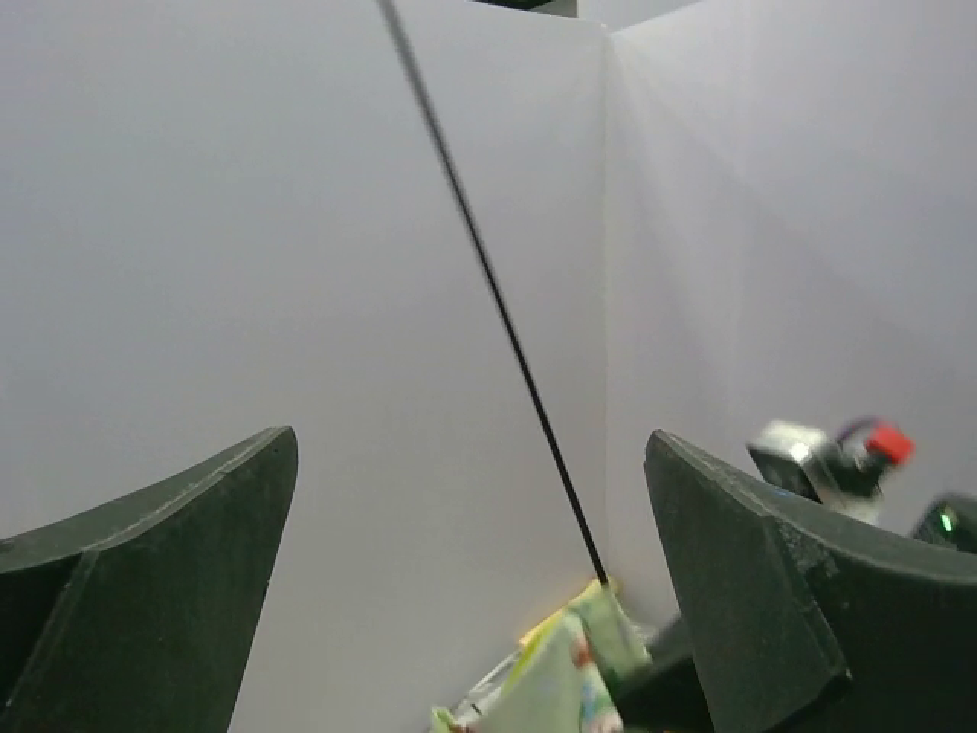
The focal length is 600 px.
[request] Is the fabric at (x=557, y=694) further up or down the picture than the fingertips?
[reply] down
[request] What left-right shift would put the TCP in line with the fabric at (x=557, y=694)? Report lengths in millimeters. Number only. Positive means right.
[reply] 39
